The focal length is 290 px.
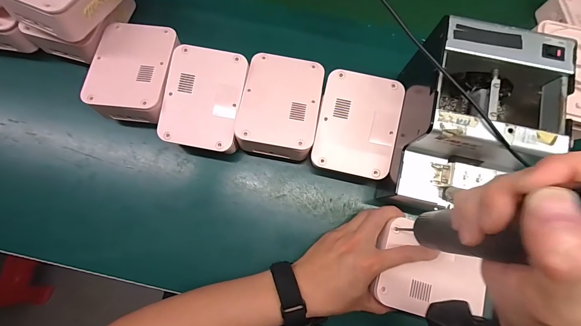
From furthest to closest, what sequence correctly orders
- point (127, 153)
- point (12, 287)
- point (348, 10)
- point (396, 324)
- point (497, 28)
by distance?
point (12, 287) > point (348, 10) > point (127, 153) > point (396, 324) > point (497, 28)

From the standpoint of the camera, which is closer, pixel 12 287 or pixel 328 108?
pixel 328 108

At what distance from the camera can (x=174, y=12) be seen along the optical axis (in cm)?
46.3

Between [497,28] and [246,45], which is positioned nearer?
[497,28]

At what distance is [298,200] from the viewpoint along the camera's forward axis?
0.40 m

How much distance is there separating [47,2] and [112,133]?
0.539ft

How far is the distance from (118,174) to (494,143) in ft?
1.46

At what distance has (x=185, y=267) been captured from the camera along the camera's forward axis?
393 mm

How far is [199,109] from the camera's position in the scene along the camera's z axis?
0.37 metres

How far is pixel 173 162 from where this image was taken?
16.15 inches

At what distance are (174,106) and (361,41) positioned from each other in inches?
11.79

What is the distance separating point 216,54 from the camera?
372mm

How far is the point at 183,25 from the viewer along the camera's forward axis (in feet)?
1.51

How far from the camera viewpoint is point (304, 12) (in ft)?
1.56

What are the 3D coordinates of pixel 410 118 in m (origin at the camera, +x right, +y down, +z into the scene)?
(0.148, -0.056, 0.363)

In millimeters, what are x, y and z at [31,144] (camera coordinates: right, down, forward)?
(-361, -26, 409)

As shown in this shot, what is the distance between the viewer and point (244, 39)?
478 millimetres

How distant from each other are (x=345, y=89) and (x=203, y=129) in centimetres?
18.6

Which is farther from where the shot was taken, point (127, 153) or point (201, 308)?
point (127, 153)

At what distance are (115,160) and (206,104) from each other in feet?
0.52

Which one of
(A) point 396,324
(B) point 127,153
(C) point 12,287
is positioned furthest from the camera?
(C) point 12,287

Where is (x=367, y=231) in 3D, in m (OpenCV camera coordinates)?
(0.087, 0.078, 0.334)
